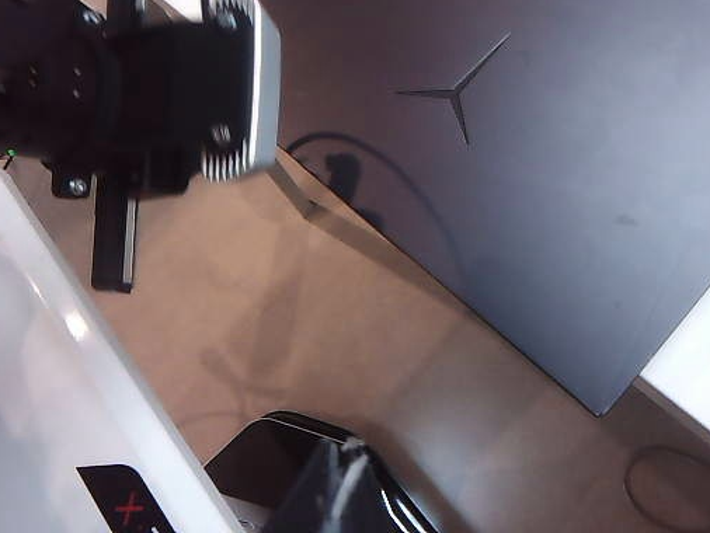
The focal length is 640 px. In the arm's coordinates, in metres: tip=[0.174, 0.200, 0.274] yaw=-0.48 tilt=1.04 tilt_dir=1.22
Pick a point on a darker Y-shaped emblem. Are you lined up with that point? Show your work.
Darker Y-shaped emblem: pixel (458, 91)
Spot straight below the gripper: (490, 502)
Error right in the picture ≈ -0.007 m
Error up in the picture ≈ 0.226 m
Picture right, in the arm's axes = (cos(yaw), sin(yaw)) = (cos(-0.48), sin(-0.48)) = (0.887, -0.462)
Picture up, in the arm's axes = (-sin(yaw), cos(yaw)) = (0.462, 0.887)
Move = error right × picture right + error up × picture up = -0.007 × (0.887, -0.462) + 0.226 × (0.462, 0.887) = (0.098, 0.204) m
New position = tip + move = (0.174, 0.200) + (0.098, 0.204) = (0.272, 0.404) m
Distance to move = √(0.098² + 0.204²) = 0.226 m
Lined up (within 0.02 m)? 0.226 ≥ 0.02, so no
